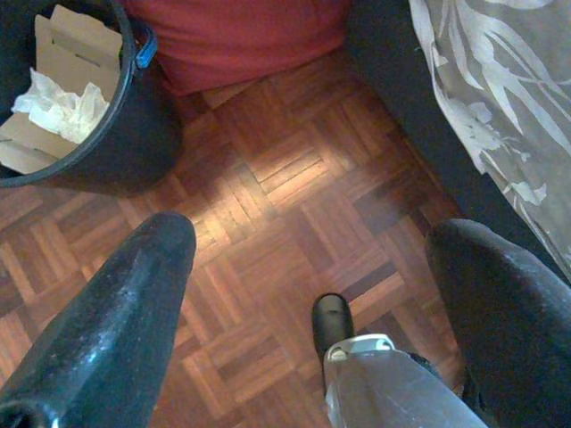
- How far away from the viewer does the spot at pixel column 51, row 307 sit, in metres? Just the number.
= 0.695
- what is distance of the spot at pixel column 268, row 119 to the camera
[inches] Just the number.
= 27.8
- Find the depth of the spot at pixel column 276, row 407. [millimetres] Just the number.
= 646
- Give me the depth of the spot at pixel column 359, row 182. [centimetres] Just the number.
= 68.3
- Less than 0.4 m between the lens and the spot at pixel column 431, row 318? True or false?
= false
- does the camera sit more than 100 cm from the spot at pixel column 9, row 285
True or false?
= false
